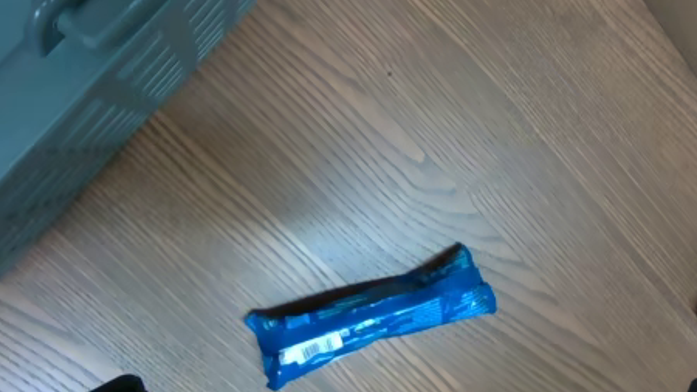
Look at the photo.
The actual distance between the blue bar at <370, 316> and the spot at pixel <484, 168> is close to 0.161 meters.
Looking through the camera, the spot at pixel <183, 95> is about 0.389 meters away.
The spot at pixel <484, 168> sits 0.429 meters from the camera.
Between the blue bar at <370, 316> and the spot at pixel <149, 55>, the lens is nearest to the spot at pixel <149, 55>.
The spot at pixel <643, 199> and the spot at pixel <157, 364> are 0.452 meters apart.
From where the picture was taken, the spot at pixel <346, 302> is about 0.399 meters away.
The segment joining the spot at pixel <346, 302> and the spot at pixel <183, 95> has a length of 0.197 meters.
